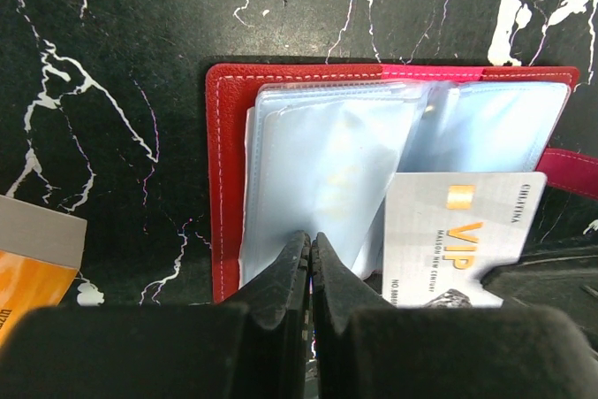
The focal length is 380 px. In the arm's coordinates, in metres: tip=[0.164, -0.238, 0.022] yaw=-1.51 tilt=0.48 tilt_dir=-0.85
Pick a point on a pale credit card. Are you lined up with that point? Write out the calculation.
Pale credit card: pixel (457, 219)
Going straight down, the gripper lands at: (299, 220)
Gap right in the image: about 0.056 m
Gap up in the image: about 0.007 m
Image right, in the arm's axes = (cos(yaw), sin(yaw)) = (cos(-1.51), sin(-1.51)) = (0.061, -0.998)
Image up, in the arm's axes = (-sin(yaw), cos(yaw)) = (0.998, 0.061)
Move = gap right * image right + gap up * image up = 0.056 * (0.061, -0.998) + 0.007 * (0.998, 0.061) = (0.010, -0.055) m
Goal = tip + move = (0.164, -0.238) + (0.010, -0.055) = (0.174, -0.293) m
Length of the move = sqrt(0.010^2 + (-0.055)^2) = 0.056 m
Lined up (within 0.02 m)? 0.056 >= 0.02, so no
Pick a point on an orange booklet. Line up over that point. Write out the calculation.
Orange booklet: pixel (16, 243)
Going straight down, the gripper lands at: (299, 220)
Gap right in the image: about -0.084 m
Gap up in the image: about 0.032 m (measured parallel to the ground, though from here the point appears below the landing spot)
Image right, in the arm's axes = (cos(yaw), sin(yaw)) = (cos(-1.51), sin(-1.51)) = (0.061, -0.998)
Image up, in the arm's axes = (-sin(yaw), cos(yaw)) = (0.998, 0.061)
Move = gap right * image right + gap up * image up = -0.084 * (0.061, -0.998) + 0.032 * (0.998, 0.061) = (0.027, 0.086) m
Goal = tip + move = (0.164, -0.238) + (0.027, 0.086) = (0.191, -0.152) m
Length of the move = sqrt(0.027^2 + 0.086^2) = 0.090 m
Lined up before the move (within 0.02 m)? 0.090 >= 0.02, so no
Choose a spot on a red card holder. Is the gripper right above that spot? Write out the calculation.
Red card holder: pixel (579, 173)
Going straight down, the gripper lands at: (299, 220)
Gap right in the image: about 0.133 m
Gap up in the image: about 0.007 m
Image right, in the arm's axes = (cos(yaw), sin(yaw)) = (cos(-1.51), sin(-1.51)) = (0.061, -0.998)
Image up, in the arm's axes = (-sin(yaw), cos(yaw)) = (0.998, 0.061)
Move = gap right * image right + gap up * image up = 0.133 * (0.061, -0.998) + 0.007 * (0.998, 0.061) = (0.015, -0.132) m
Goal = tip + move = (0.164, -0.238) + (0.015, -0.132) = (0.179, -0.370) m
Length of the move = sqrt(0.015^2 + (-0.132)^2) = 0.133 m
Lined up (within 0.02 m)? 0.133 >= 0.02, so no
